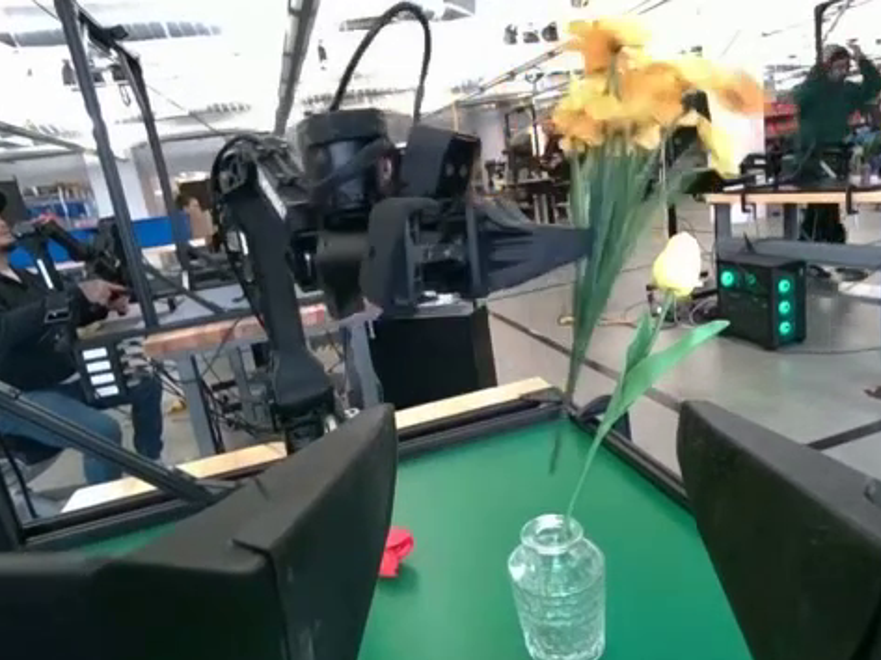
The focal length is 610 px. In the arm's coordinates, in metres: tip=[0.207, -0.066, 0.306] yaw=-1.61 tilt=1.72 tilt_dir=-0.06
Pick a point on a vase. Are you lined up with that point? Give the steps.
Vase: at (557, 591)
Where the gripper would land if it went straight down: below the picture
Offset right in the picture ~ 0.021 m
Offset up in the picture ~ 0.288 m
Picture right, in the arm's axes = (cos(yaw), sin(yaw)) = (cos(-1.61), sin(-1.61)) = (-0.039, -0.999)
Picture up, in the arm's axes = (-sin(yaw), cos(yaw)) = (0.999, -0.039)
Move = offset right * picture right + offset up * picture up = 0.021 * (-0.039, -0.999) + 0.288 * (0.999, -0.039) = (0.287, -0.032) m
New position = tip + move = (0.207, -0.066) + (0.287, -0.032) = (0.494, -0.098) m
Distance to move = sqrt(0.287**2 + (-0.032)**2) = 0.289 m
Lined up (within 0.02 m)? 0.289 >= 0.02, so no
